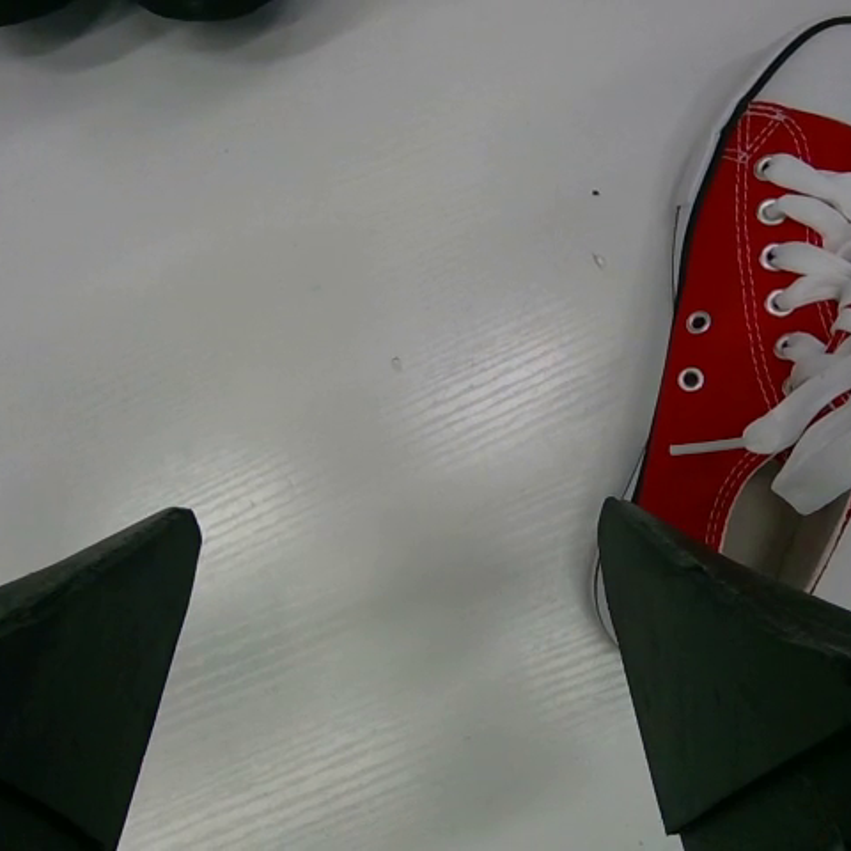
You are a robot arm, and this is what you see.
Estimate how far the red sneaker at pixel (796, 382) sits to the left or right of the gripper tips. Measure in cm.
12.0 cm right

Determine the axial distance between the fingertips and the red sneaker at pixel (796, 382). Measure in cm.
6.5 cm

